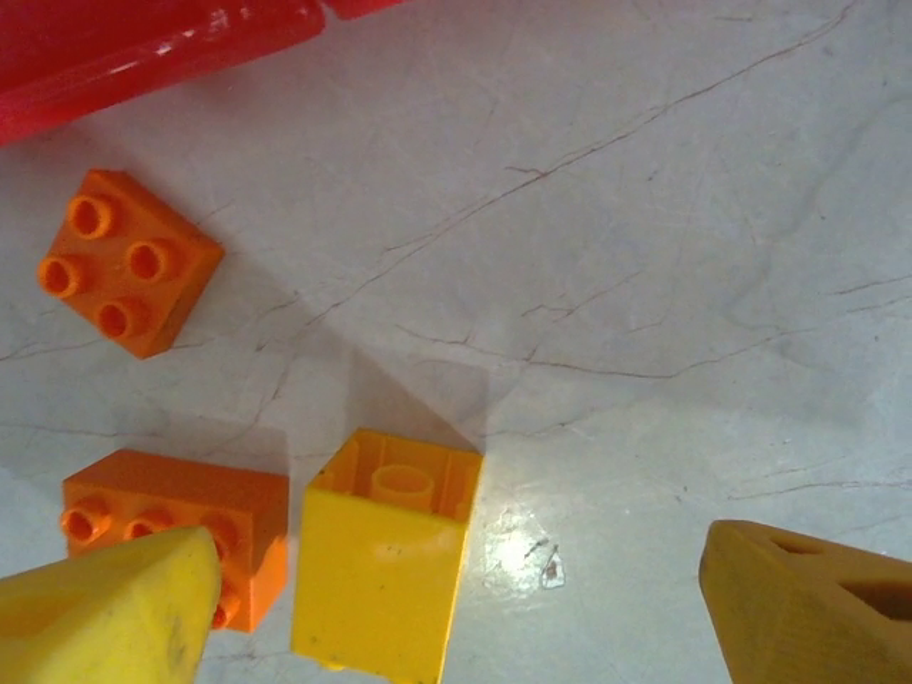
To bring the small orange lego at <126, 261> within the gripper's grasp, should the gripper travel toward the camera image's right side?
no

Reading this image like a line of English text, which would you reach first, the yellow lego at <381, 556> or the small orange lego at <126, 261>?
the small orange lego

